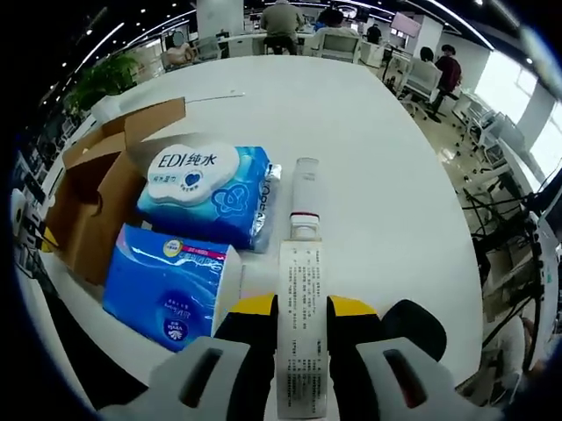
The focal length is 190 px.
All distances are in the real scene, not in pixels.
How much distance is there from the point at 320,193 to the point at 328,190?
0.038 feet

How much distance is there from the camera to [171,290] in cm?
10.1

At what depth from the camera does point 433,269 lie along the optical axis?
0.573 feet

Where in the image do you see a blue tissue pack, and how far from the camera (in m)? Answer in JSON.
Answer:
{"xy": [172, 285], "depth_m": 0.103}

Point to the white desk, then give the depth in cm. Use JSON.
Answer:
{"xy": [369, 149], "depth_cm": 27.7}

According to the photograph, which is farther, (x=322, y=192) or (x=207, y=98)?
(x=207, y=98)

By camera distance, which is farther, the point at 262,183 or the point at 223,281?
the point at 262,183

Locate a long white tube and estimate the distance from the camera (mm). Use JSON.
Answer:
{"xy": [301, 289], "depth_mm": 100}

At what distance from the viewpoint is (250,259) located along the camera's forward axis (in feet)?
0.58

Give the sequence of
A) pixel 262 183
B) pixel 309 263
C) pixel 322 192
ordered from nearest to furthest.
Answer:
pixel 309 263, pixel 262 183, pixel 322 192

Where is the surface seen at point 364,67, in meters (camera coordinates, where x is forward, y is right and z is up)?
(0.650, 0.350, 0.717)

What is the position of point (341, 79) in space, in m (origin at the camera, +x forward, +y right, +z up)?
(0.477, 0.156, 0.441)

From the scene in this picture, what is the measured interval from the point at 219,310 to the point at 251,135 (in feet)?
0.86

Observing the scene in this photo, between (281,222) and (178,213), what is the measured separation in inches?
4.21

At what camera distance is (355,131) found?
303mm

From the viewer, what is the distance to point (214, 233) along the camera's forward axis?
0.15 m

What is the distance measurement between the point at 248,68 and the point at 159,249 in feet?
2.28

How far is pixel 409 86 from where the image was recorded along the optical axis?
1717 millimetres

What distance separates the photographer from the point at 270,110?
32.7 cm

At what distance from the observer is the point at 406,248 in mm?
190
